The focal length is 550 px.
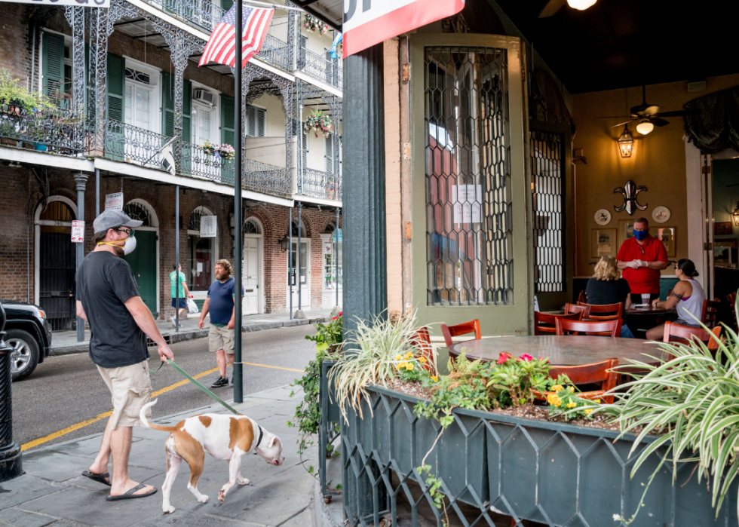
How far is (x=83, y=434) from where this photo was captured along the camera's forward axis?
554cm

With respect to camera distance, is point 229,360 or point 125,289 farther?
point 229,360

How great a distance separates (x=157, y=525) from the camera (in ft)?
10.7

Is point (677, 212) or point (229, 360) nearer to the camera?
point (229, 360)

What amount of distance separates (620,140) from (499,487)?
361 inches

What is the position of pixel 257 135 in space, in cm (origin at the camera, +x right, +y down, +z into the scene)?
(-410, -469, 2002)

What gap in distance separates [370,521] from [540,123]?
5414mm

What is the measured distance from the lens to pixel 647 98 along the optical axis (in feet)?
32.2

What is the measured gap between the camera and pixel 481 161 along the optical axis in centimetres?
470

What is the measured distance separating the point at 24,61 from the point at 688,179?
14.2m

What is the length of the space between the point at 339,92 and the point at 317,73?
1288 millimetres

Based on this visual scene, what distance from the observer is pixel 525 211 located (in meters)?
4.55

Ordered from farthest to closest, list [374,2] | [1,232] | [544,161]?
[1,232]
[544,161]
[374,2]

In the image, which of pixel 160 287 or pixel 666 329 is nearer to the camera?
pixel 666 329

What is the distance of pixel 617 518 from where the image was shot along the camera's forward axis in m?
1.87

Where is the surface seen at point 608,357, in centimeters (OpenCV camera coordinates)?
(145, 57, 333)

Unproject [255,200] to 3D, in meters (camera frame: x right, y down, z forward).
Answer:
(-3.87, -2.12, 18.55)

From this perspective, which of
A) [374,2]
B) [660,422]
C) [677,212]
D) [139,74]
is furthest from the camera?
[139,74]

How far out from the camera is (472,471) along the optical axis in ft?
7.29

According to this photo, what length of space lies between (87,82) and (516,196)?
12.2 m

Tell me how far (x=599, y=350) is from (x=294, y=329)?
12576mm

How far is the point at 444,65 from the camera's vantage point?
4566mm

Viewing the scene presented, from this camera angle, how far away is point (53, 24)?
13.1 m
